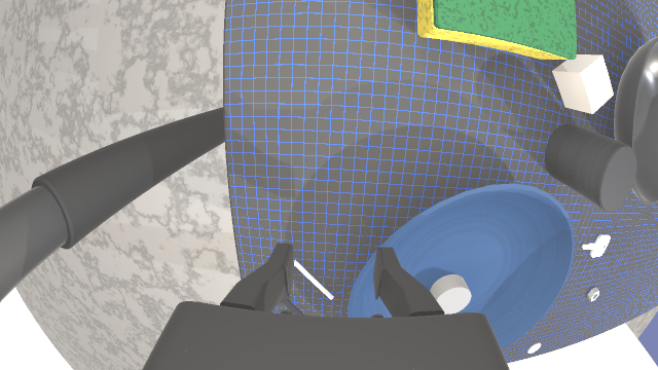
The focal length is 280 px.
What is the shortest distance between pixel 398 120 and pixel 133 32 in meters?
1.327

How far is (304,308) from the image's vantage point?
0.767 feet

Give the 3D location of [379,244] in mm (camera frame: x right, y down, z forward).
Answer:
(38, 44, 204)

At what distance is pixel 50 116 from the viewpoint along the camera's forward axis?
103.9 centimetres

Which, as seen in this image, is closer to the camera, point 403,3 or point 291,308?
point 403,3

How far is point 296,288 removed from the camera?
225 mm

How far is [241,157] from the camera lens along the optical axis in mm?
185

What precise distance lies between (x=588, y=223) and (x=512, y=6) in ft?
0.741

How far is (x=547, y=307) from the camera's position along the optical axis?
0.591 ft

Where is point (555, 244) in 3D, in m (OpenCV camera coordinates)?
(0.183, 0.048, 0.170)

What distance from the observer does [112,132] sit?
1.066 meters

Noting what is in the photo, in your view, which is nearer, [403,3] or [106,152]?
[403,3]

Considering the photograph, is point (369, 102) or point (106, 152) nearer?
point (369, 102)

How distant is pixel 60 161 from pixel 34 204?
1687 mm

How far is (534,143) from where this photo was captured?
0.169 meters

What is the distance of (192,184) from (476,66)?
1.217m

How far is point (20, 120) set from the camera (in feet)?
3.438
